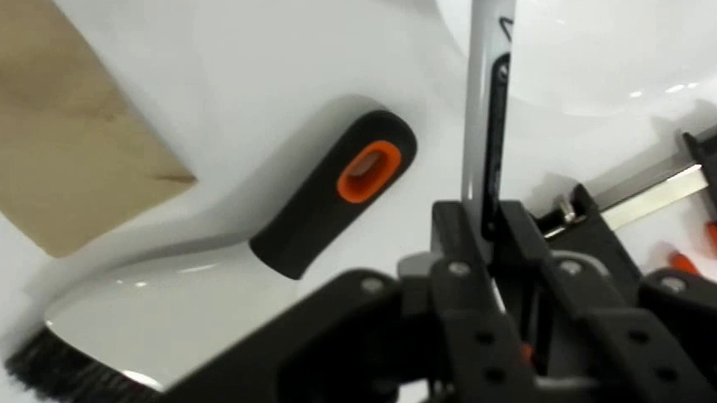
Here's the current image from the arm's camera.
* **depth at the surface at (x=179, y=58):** 11.8 inches
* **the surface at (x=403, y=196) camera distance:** 13.9 inches
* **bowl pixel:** (x=662, y=12)
